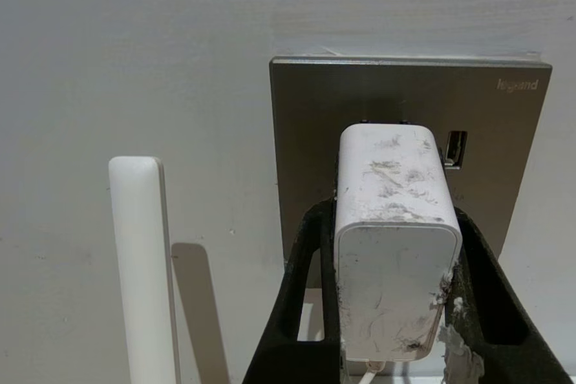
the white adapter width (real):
31 mm
